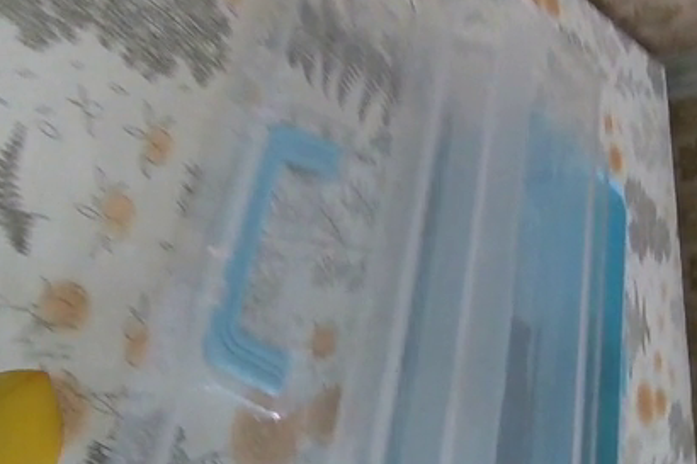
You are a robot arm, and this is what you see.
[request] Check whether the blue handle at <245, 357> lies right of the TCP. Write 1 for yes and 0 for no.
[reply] 0
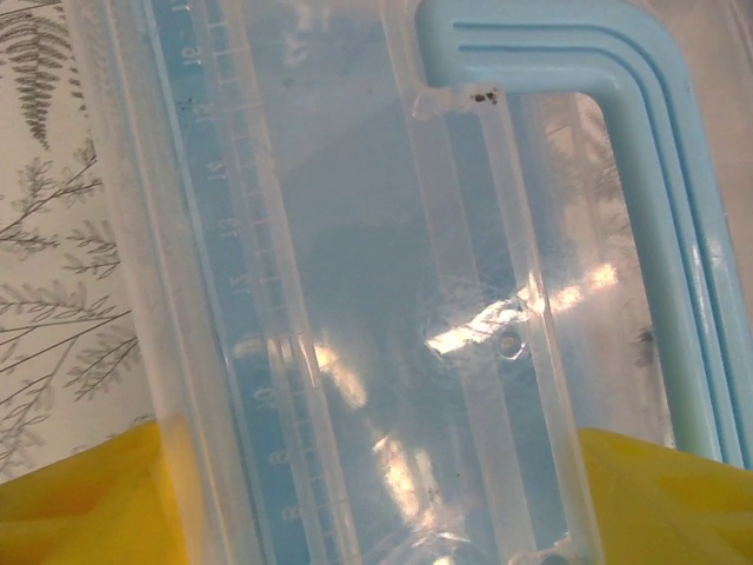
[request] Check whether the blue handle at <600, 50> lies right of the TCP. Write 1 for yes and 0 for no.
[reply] 1
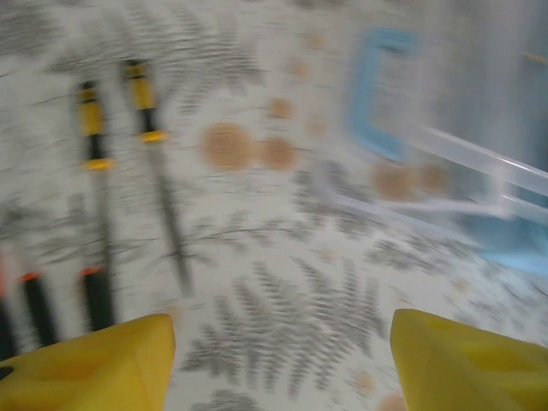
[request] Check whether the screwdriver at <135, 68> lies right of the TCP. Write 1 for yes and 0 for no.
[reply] 0
